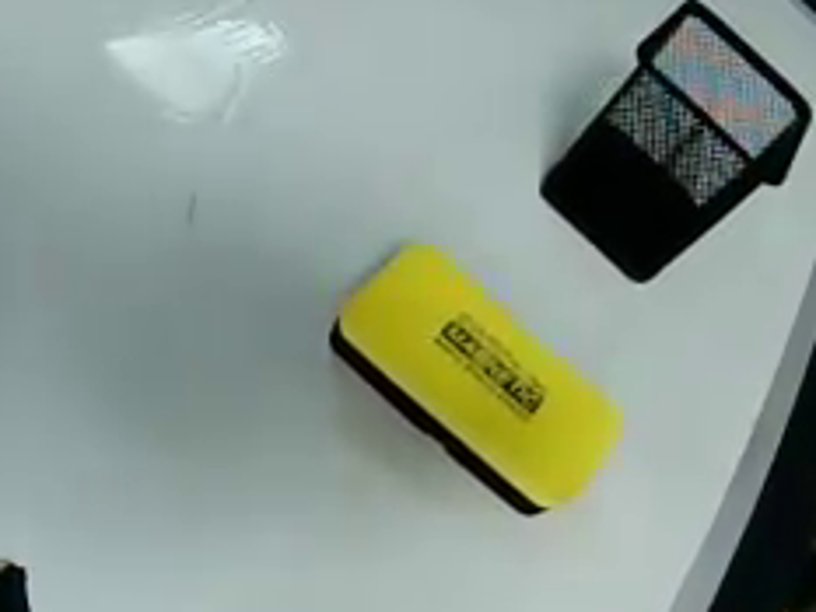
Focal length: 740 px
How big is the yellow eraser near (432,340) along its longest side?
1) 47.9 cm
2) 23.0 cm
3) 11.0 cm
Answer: 3
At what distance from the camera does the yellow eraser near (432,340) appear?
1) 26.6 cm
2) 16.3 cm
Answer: 1
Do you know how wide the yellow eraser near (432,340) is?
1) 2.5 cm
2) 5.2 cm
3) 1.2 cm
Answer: 2
